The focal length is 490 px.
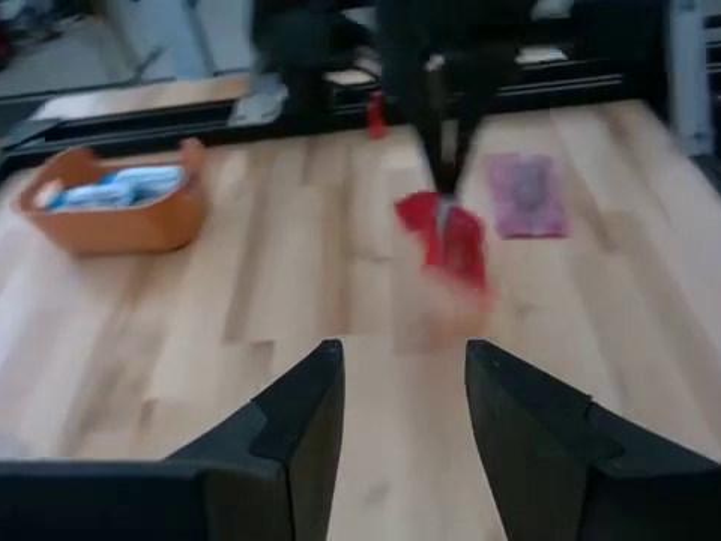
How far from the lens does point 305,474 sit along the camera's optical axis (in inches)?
2.63

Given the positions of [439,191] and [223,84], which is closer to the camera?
[439,191]

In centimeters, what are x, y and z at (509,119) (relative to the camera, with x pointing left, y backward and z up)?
(-16.1, -52.3, 16.2)

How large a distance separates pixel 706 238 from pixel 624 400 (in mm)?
169

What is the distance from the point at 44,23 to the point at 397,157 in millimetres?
4106

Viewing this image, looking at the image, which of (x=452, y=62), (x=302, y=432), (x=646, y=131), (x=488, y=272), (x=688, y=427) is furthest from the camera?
(x=646, y=131)

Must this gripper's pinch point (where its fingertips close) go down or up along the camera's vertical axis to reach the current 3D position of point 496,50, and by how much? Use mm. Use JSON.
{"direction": "up", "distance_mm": 127}

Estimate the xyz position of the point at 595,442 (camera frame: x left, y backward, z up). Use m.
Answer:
(-0.030, -0.062, -0.022)

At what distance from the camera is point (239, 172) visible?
1.706 ft

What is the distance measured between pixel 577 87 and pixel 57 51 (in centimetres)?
390.1

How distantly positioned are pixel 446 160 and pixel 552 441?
21.9 centimetres

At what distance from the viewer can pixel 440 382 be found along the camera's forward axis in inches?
12.46

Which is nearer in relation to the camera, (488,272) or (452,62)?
(452,62)

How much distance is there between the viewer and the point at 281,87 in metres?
0.588

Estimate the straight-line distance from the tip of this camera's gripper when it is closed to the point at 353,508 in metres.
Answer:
0.197

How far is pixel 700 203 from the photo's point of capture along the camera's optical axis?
0.397m

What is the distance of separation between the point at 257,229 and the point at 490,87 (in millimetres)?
268

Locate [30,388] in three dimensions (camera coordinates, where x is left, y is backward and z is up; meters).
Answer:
(0.245, -0.357, -0.087)

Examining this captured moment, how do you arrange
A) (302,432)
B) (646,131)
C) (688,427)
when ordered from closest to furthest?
(302,432), (688,427), (646,131)

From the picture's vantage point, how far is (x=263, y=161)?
52.8 centimetres

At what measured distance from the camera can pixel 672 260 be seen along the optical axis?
14.15 inches

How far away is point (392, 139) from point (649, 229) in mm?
264

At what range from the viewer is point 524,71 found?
1.836 ft

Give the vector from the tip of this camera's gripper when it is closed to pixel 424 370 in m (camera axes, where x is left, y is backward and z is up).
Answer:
(-0.032, -0.215, -0.047)

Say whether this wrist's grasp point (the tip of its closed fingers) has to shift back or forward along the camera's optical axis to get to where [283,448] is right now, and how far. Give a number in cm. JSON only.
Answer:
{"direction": "back", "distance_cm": 4.9}

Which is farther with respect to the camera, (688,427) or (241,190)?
(241,190)

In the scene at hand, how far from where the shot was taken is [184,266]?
0.428 m
